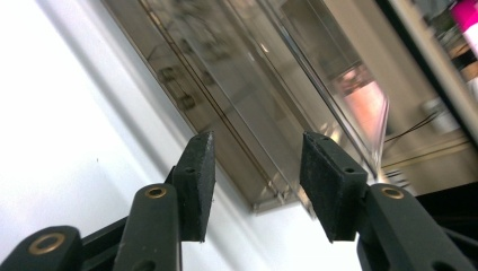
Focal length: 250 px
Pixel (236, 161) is 2 cm above the table.
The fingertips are 8 cm off the table.
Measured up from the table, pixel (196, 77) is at 4 cm.
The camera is 16 cm above the table.
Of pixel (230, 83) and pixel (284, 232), pixel (284, 232) is lower.
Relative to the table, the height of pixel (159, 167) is 0 cm.
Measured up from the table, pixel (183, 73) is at 3 cm.
